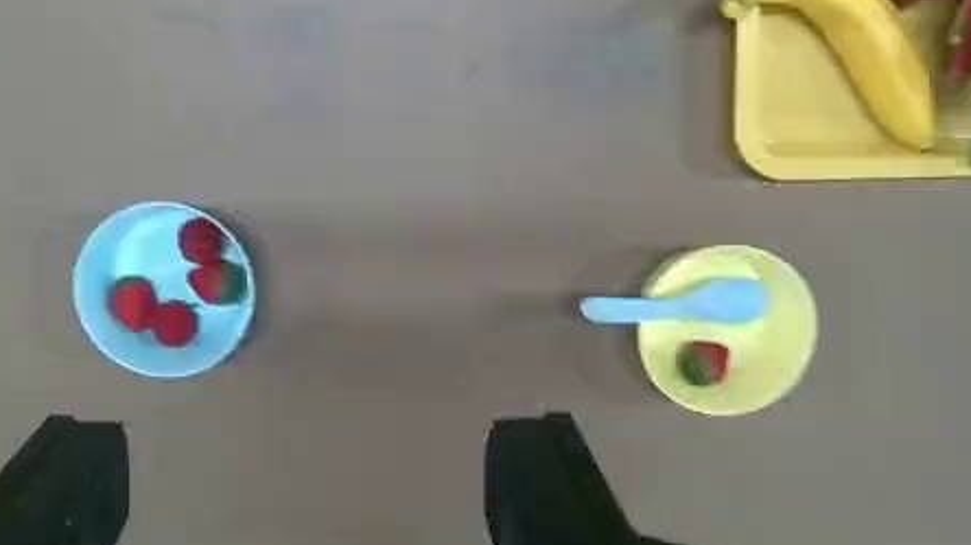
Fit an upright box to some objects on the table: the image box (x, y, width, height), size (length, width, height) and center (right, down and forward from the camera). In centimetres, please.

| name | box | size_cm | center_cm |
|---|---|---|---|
| yellow bowl | [639, 245, 179, 171] | [11.4, 11.2, 4.4] | [16.3, 3.3, 62.9] |
| blue bowl | [72, 201, 184, 178] | [12.0, 11.3, 4.3] | [-21.9, 1.0, 57.0] |

